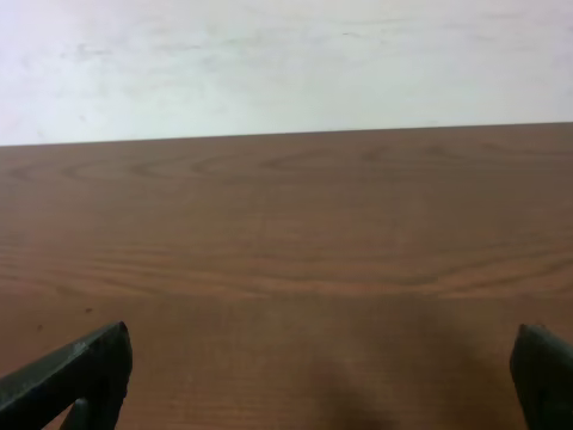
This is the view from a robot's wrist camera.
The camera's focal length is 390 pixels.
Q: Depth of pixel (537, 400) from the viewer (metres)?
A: 0.081
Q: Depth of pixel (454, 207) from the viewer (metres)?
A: 0.404
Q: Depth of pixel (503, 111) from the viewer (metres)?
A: 0.542
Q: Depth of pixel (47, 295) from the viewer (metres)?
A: 0.375
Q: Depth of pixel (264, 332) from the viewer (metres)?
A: 0.303
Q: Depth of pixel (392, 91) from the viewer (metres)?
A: 0.553
